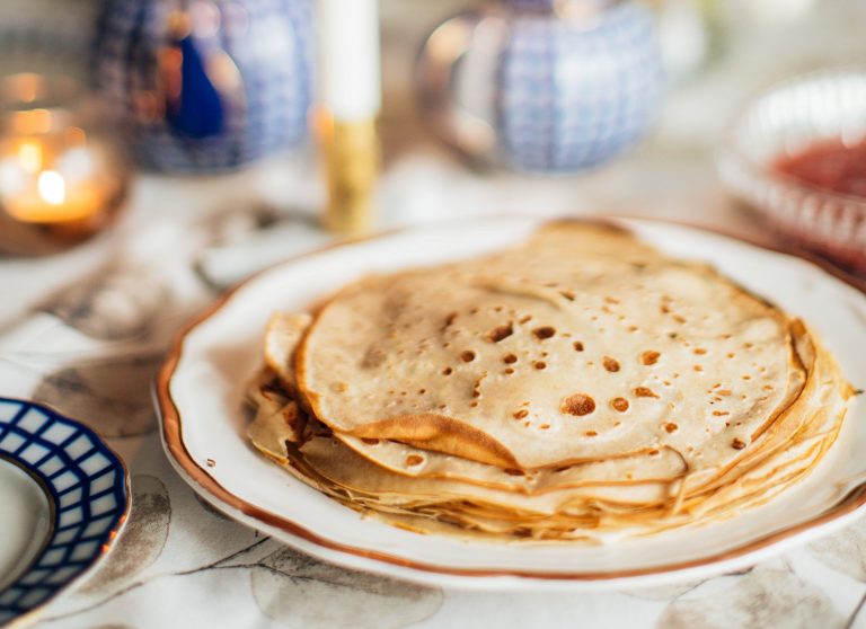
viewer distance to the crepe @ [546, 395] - 19.7 inches
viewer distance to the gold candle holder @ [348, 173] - 28.4 inches
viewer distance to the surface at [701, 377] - 20.2 inches
